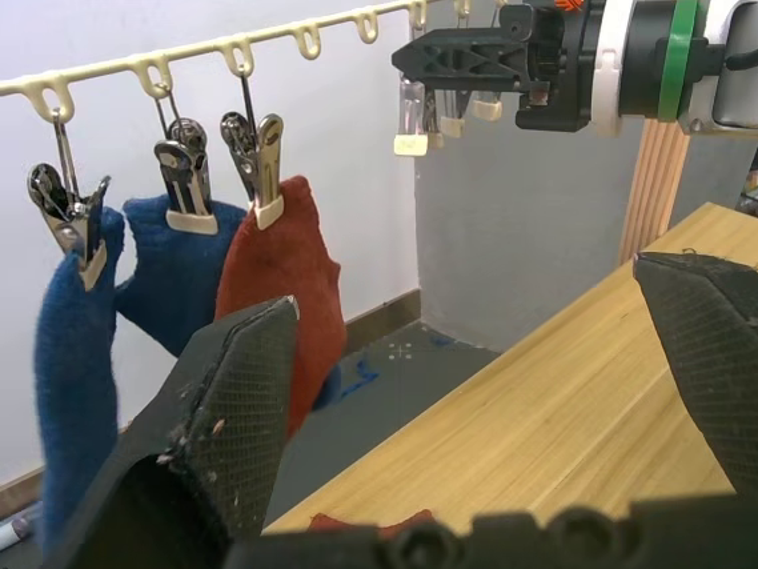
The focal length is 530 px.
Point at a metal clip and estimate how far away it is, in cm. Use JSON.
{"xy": [253, 145], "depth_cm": 26.5}
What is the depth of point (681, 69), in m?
0.21
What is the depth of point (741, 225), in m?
0.55
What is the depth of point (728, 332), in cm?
7.4
